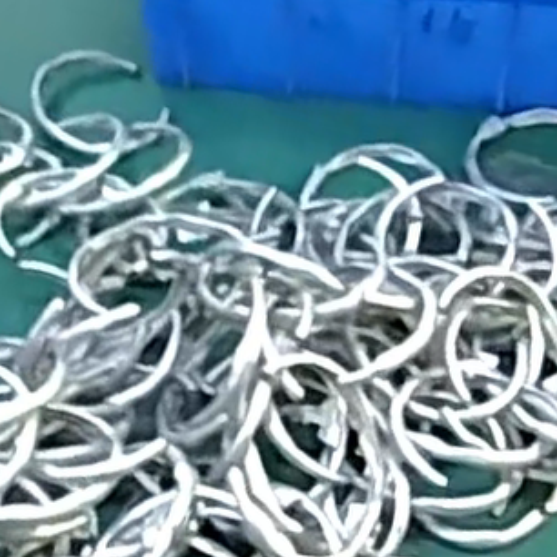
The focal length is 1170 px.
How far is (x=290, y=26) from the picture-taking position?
0.509m

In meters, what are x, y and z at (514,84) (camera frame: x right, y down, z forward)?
(0.102, -0.083, 0.514)

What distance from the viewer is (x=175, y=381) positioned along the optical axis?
400 millimetres

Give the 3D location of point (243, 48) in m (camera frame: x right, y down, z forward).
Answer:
(-0.015, -0.099, 0.518)

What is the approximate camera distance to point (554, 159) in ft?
1.680

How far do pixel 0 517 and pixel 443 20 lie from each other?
11.02 inches

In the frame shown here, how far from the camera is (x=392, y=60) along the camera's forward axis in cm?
51.3

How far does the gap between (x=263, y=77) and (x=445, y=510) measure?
0.228 meters

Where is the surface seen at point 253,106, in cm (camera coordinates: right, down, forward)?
(-1.1, -7.7, 53.5)

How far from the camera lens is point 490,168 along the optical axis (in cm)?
50.2

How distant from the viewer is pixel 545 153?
514 millimetres

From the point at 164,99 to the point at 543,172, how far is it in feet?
0.558

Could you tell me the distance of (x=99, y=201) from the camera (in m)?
0.476

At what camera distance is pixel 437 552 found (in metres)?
0.383

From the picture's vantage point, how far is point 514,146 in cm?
51.6
